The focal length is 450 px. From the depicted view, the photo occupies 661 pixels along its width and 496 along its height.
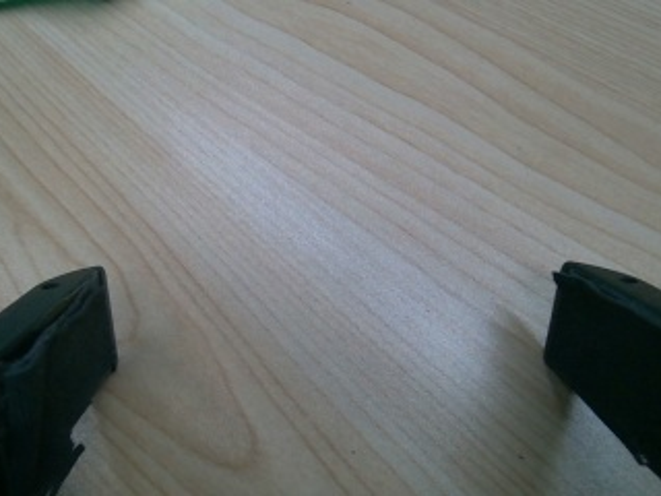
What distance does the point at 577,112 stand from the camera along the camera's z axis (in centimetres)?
13.5

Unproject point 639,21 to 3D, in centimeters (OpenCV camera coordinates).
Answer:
(10.0, -7.4, 15.5)

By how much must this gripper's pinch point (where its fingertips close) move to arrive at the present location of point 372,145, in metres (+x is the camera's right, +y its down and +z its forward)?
(0.013, -0.034, 0.012)

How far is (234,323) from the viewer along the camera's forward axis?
0.099 m

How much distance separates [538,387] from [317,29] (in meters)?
0.119

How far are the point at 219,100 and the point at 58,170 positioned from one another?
48mm

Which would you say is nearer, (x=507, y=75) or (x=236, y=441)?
(x=236, y=441)

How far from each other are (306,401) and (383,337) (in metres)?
0.022

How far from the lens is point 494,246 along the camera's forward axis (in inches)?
4.46

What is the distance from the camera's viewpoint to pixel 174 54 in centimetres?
13.5

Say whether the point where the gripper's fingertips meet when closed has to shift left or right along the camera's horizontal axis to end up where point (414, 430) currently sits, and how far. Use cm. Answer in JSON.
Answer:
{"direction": "right", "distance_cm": 1.8}

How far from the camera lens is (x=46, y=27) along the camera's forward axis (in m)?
0.136

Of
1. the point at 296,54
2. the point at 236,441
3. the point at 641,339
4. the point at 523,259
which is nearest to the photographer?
the point at 641,339

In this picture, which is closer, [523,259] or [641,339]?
[641,339]

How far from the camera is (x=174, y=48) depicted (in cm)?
13.6

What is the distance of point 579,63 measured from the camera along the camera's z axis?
145 millimetres

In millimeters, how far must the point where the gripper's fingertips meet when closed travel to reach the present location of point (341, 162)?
31

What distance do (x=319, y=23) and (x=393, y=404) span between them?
118 millimetres

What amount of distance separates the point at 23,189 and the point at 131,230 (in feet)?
0.107

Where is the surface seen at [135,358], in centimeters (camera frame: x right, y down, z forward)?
(-4.2, 2.4, 9.4)

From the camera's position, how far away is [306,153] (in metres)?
0.122

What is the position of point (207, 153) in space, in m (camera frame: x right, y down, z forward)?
(-0.033, -0.025, 0.119)

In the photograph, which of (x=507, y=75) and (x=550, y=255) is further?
(x=507, y=75)

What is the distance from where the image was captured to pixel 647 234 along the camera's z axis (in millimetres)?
118

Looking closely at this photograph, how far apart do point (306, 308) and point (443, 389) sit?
34 millimetres

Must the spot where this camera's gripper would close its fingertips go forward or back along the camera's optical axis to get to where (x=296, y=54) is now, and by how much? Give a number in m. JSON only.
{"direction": "forward", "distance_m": 0.026}

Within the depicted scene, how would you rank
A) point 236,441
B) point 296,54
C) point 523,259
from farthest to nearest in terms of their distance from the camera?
point 296,54 → point 523,259 → point 236,441
